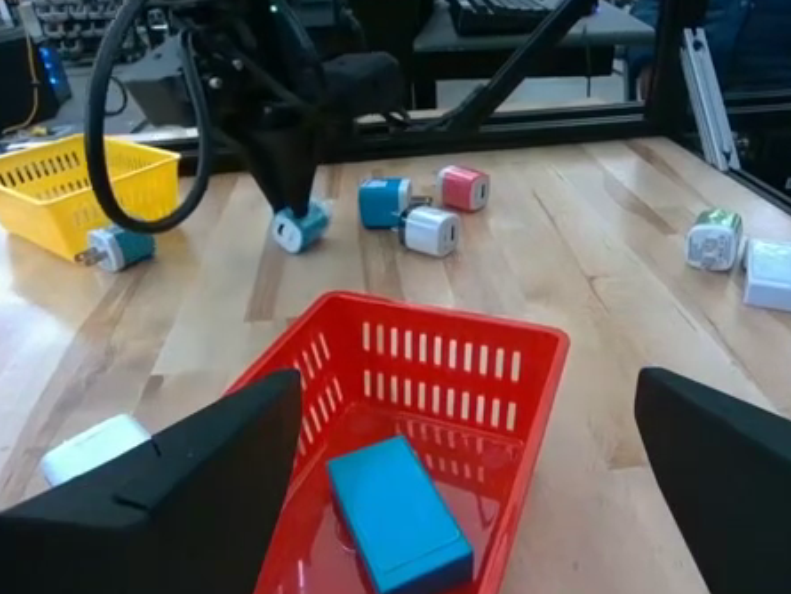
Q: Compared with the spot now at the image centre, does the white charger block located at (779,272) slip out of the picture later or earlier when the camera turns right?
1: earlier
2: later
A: 2
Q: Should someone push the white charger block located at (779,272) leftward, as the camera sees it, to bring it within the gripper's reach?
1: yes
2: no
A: 1
